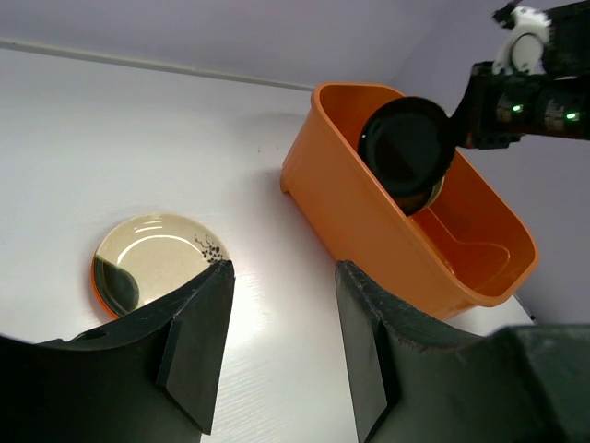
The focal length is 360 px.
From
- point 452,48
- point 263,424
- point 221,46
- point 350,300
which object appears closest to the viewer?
point 350,300

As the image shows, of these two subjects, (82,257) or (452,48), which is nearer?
(82,257)

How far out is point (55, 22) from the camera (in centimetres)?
52.9

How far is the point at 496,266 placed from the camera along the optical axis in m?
0.572

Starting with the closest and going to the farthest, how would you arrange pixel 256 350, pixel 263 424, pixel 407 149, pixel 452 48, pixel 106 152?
pixel 263 424
pixel 256 350
pixel 106 152
pixel 407 149
pixel 452 48

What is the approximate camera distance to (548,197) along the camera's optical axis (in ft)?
2.403

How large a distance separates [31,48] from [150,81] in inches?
6.47

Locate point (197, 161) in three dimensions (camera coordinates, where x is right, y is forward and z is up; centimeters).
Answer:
(-15.1, 54.5, 9.9)

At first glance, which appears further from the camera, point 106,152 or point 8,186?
point 106,152

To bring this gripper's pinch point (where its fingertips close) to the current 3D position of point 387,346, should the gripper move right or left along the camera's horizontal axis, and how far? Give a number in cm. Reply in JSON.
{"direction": "right", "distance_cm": 2.3}

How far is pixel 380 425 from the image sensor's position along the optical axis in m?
0.077

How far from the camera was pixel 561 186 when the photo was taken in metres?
0.712

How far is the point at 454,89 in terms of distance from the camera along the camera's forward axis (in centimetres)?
85.7

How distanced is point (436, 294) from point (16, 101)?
576 mm

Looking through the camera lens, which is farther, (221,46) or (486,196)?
(221,46)

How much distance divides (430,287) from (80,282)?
1.262 feet

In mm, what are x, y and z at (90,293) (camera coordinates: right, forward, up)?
(-213, 368, -68)

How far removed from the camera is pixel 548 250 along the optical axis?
29.27 inches

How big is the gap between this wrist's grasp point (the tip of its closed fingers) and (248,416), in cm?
28.7

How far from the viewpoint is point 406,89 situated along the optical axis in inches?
37.62

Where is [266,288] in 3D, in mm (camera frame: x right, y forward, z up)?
(-40, 471, -80)

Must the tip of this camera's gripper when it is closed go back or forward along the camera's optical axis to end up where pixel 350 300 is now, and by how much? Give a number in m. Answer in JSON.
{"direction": "back", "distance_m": 0.037}

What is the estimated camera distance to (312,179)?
0.525m

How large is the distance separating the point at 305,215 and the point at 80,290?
320 mm

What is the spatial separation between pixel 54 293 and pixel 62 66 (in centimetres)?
36.5

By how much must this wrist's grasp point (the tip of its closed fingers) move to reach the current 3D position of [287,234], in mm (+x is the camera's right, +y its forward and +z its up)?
(-10, 394, 4)

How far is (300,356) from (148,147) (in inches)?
14.06
